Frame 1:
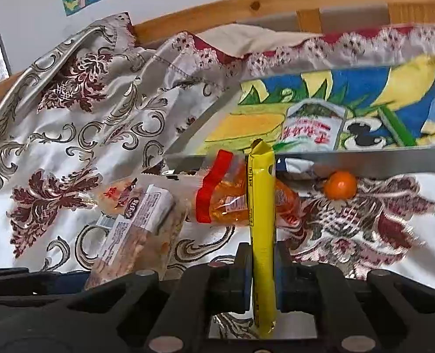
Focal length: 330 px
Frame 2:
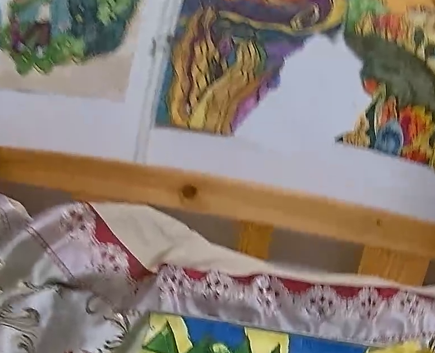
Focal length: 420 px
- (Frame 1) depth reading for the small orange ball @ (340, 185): 29.3 cm
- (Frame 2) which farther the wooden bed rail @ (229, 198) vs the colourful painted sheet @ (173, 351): the wooden bed rail
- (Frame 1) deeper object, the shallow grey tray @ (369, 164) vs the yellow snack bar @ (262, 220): the shallow grey tray
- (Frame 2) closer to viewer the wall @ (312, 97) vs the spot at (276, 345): the spot at (276, 345)
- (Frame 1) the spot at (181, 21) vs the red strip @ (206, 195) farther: the spot at (181, 21)
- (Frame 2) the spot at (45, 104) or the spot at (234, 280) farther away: the spot at (45, 104)
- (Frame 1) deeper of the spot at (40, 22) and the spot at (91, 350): the spot at (40, 22)
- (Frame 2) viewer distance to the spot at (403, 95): 64.4 cm
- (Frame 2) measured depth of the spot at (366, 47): 64.0 cm
